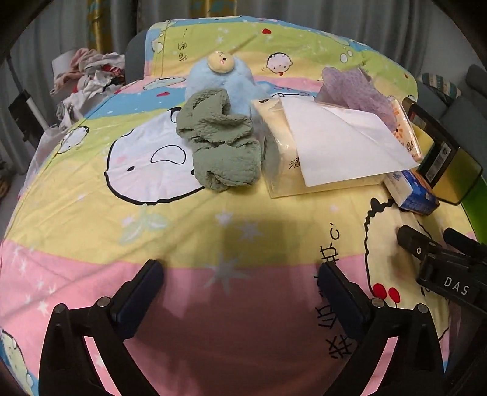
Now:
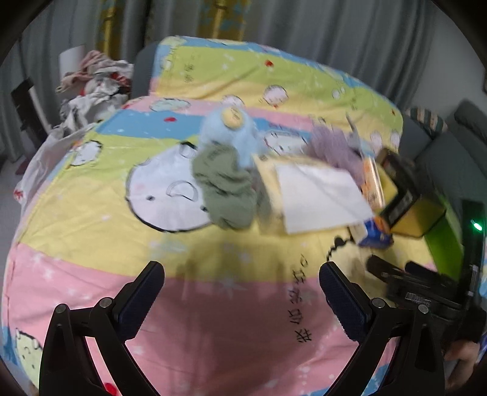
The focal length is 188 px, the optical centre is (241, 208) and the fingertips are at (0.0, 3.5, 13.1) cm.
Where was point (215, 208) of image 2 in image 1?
[203, 164]
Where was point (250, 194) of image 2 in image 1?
[250, 144]
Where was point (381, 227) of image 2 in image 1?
[423, 184]
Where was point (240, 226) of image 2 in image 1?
[238, 182]
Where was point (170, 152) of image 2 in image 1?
[158, 120]
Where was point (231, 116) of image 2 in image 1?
[219, 60]
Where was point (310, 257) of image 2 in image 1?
[342, 225]
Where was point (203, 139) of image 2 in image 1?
[190, 93]
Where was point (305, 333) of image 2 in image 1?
[342, 343]
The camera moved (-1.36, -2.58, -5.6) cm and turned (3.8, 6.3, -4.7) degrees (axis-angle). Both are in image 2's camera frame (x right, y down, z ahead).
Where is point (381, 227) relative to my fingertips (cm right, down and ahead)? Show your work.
In image 1: (423, 184)
Lens distortion: too large to triangulate
Depth by eye ≈ 20.0 cm
Right of the camera ≈ 18.8 cm
Down from the camera ≈ 2.6 cm
From the fingertips = (right, down, depth) - fingertips = (18.8, 2.6, 20.0) - (0.0, 3.5, 13.1) = (18.8, -0.9, 6.9) cm
Between the fingers? no
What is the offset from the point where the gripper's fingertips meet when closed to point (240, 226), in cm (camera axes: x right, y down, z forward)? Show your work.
In image 1: (238, 182)
Lens distortion: small
Corrected for the turn = (238, 182) rotated by (-3.8, -6.3, 4.7) degrees = (219, 193)
Shift in y = 193 - 226 = -33 px
Pixels from centre = 193 - 208 = -15 px
Depth = (focal length * move down - pixels from centre * move ahead) / shift = (188 * (-2.58) - (-15) * (-5.6)) / (-33) = (-485.04 - 84) / (-33) = -569.04 / (-33) = 17.2 cm
Right of the camera = (x - centre x) * depth / focal length = (240 - 241) * 17.2 / 188 = -0.1 cm
Down from the camera = (y - centre y) * depth / focal length = (226 - 208) * 17.2 / 188 = 1.6 cm
From the fingertips = (right, down, depth) - fingertips = (-0.1, 1.6, 17.2) - (0.0, 3.5, 13.1) = (-0.1, -1.9, 4.1) cm
Between the fingers? no
